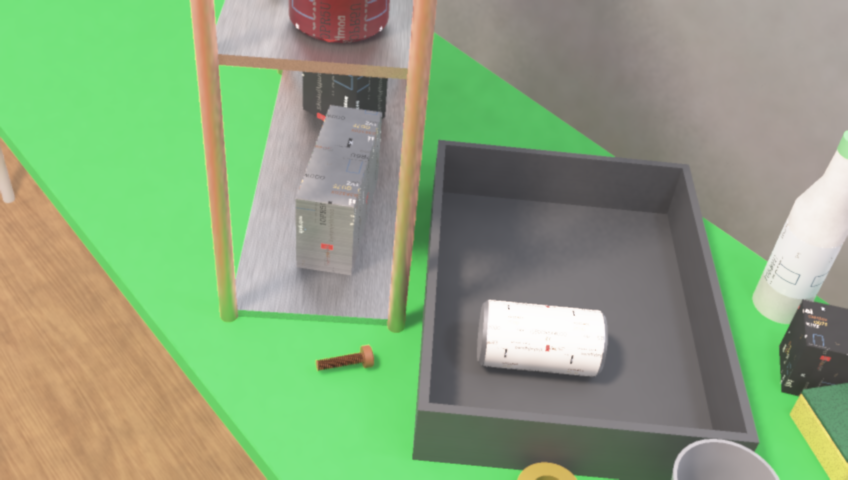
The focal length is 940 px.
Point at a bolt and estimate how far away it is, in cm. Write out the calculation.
Position in the image: (348, 359)
Opposite edges: (317, 359), (373, 356)
Size in the image = √((373 − 317)² + (359 − 356)²) = 56 px
Actual size ≈ 5.5 cm
Distance = focal length × actual size ÷ size in the image = 940 × 5.5 ÷ 56 = 92.3 cm
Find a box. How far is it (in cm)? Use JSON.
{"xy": [338, 190], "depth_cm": 97.2}
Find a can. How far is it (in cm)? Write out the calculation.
Position in the image: (542, 338)
Opposite edges: (478, 332), (606, 344)
Size in the image = √((606 − 478)² + (344 − 332)²) = 129 px
Actual size ≈ 12.5 cm
Distance = focal length × actual size ÷ size in the image = 940 × 12.5 ÷ 129 = 91.1 cm
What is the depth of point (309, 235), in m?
0.989
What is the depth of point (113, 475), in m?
1.826
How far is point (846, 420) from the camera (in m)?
0.889
